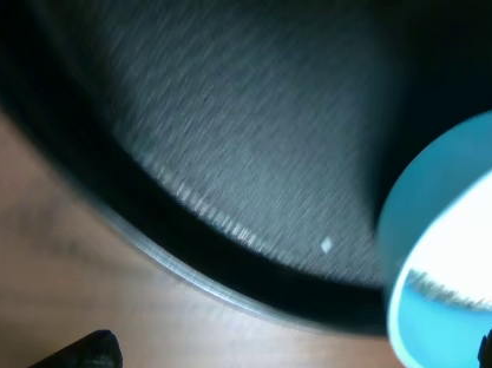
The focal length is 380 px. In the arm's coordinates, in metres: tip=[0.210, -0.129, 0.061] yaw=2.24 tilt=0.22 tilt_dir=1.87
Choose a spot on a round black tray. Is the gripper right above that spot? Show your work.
Round black tray: pixel (216, 140)
Spot straight below the gripper: (263, 209)
Error right in the picture: about -0.016 m
Error up in the picture: about 0.030 m
Picture right, in the arm's axes = (cos(yaw), sin(yaw)) = (cos(2.24), sin(2.24)) = (-0.620, 0.784)
Picture up, in the arm's axes = (-sin(yaw), cos(yaw)) = (-0.784, -0.620)
Move = error right * picture right + error up * picture up = -0.016 * (-0.620, 0.784) + 0.030 * (-0.784, -0.620) = (-0.014, -0.031) m
Target = tip + move = (0.210, -0.129) + (-0.014, -0.031) = (0.196, -0.160) m
Distance to move = sqrt((-0.014)^2 + (-0.031)^2) = 0.034 m
Lined up (within 0.02 m)? 0.034 >= 0.02, so no
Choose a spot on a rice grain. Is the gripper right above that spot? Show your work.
Rice grain: pixel (326, 245)
Spot straight below the gripper: (263, 209)
Error right in the picture: about 0.026 m
Error up in the picture: about -0.020 m
Picture right, in the arm's axes = (cos(yaw), sin(yaw)) = (cos(2.24), sin(2.24)) = (-0.620, 0.784)
Picture up, in the arm's axes = (-sin(yaw), cos(yaw)) = (-0.784, -0.620)
Move = error right * picture right + error up * picture up = 0.026 * (-0.620, 0.784) + (-0.020) * (-0.784, -0.620) = (0.000, 0.033) m
Target = tip + move = (0.210, -0.129) + (0.000, 0.033) = (0.210, -0.096) m
Distance to move = sqrt(0.000^2 + 0.033^2) = 0.033 m
Lined up (within 0.02 m)? 0.033 >= 0.02, so no
